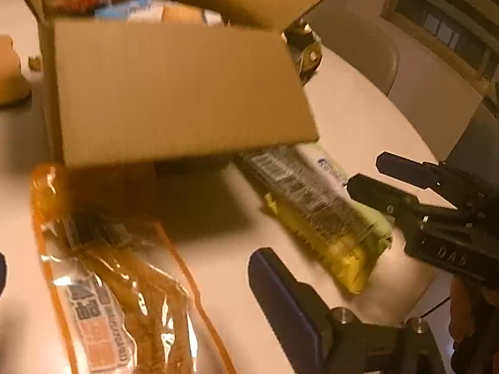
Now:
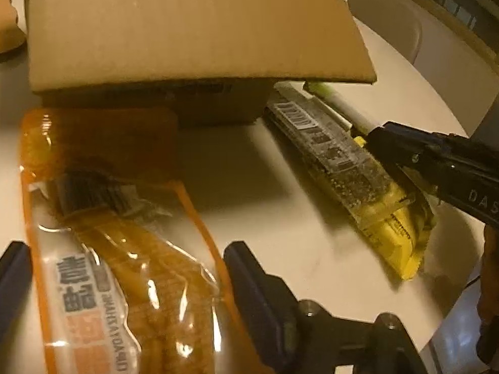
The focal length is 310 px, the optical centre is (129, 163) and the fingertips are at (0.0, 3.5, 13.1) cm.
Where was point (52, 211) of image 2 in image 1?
[61, 245]
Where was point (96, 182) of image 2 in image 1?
[94, 222]
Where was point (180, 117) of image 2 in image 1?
[157, 166]
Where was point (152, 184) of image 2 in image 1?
[137, 221]
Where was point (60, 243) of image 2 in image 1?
[70, 270]
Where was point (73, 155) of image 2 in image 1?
[74, 200]
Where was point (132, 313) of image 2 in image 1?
[128, 318]
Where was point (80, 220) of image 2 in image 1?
[84, 251]
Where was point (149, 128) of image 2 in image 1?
[137, 177]
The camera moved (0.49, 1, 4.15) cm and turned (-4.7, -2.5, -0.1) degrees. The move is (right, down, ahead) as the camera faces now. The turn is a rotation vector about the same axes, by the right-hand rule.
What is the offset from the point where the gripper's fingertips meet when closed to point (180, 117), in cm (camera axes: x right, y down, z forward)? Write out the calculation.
Match in image 1: (157, 166)
Lens distortion: small
Corrected for the turn = (157, 166) rotated by (4.7, 2.5, 0.1) degrees = (171, 141)
Disparity in y = 141 - 117 = 24 px
Pixels from centre = 141 - 163 = -22 px
Depth = (focal length * move down - pixels from centre * move ahead) / disparity = (310 * 1 - (-22) * 4.15) / 24 = (310 - (-91.3)) / 24 = 401.3 / 24 = 16.7 cm
Right of the camera = (x - centre x) * depth / focal length = (180 - 129) * 16.7 / 310 = 2.7 cm
Down from the camera = (y - centre y) * depth / focal length = (117 - 163) * 16.7 / 310 = -2.5 cm
From the fingertips = (right, down, depth) - fingertips = (2.7, -2.5, 16.7) - (0.0, 3.5, 13.1) = (2.7, -6.0, 3.6) cm
Is that point where the fingertips would close? no
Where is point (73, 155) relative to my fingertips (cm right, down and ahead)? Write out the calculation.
Match in image 1: (74, 200)
Lens distortion: small
Corrected for the turn = (74, 200) rotated by (4.7, 2.5, 0.1) degrees = (88, 174)
Disparity in y = 174 - 155 = 19 px
Pixels from centre = 174 - 163 = 11 px
Depth = (focal length * move down - pixels from centre * move ahead) / disparity = (310 * 1 - 11 * 4.15) / 19 = (310 - 45.65) / 19 = 264.35 / 19 = 13.9 cm
Right of the camera = (x - centre x) * depth / focal length = (73 - 129) * 13.9 / 310 = -2.5 cm
Down from the camera = (y - centre y) * depth / focal length = (155 - 163) * 13.9 / 310 = -0.4 cm
From the fingertips = (right, down, depth) - fingertips = (-2.5, -0.4, 13.9) - (0.0, 3.5, 13.1) = (-2.5, -3.9, 0.8) cm
Is that point where the fingertips would close? no
